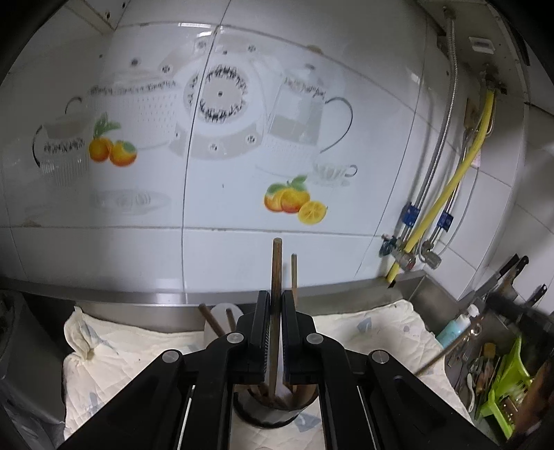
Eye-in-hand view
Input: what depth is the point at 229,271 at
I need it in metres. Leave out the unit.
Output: 0.309
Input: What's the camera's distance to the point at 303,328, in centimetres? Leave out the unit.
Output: 8.9
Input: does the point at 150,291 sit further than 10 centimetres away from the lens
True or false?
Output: True.
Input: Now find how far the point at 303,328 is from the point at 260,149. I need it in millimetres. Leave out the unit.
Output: 207
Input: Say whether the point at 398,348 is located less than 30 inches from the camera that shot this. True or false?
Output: True.
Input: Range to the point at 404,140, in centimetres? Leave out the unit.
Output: 29.0
